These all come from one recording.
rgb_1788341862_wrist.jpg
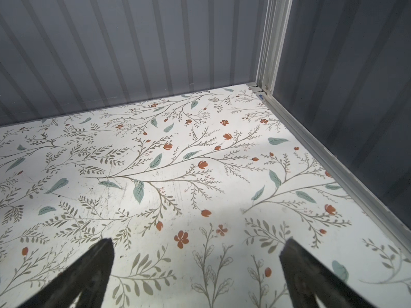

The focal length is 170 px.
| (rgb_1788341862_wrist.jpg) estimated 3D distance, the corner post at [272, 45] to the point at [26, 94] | 58.8 centimeters |
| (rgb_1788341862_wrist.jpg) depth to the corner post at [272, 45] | 41.7 centimeters |
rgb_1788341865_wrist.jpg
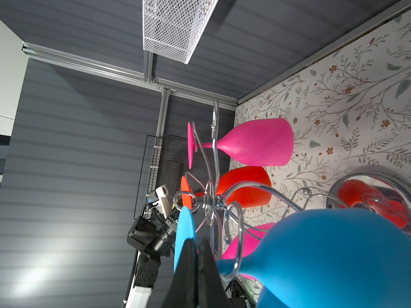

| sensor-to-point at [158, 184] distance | 80.8 centimeters |
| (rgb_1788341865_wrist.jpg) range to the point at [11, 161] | 63.7 centimeters |
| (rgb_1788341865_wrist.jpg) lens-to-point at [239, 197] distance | 34.6 centimeters |
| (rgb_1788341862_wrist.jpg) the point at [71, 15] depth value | 31.3 centimeters |
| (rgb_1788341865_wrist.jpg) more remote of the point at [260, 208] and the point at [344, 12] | the point at [260, 208] |
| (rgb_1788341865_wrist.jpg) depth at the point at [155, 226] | 50.2 centimeters |
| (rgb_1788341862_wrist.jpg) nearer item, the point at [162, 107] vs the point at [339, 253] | the point at [339, 253] |
